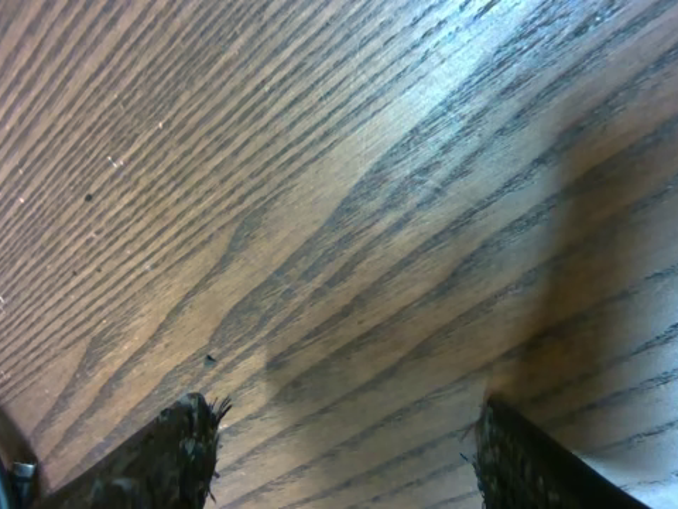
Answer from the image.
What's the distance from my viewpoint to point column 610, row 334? Roughly 83 millimeters from the viewpoint.
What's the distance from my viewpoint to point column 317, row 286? Roughly 107 millimeters from the viewpoint.
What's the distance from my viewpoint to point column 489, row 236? Roughly 87 millimeters from the viewpoint.
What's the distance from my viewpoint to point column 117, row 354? Roughly 145 millimeters from the viewpoint.
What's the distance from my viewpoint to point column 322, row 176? Roughly 98 millimeters from the viewpoint.
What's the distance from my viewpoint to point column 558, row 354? Roughly 88 millimeters from the viewpoint.
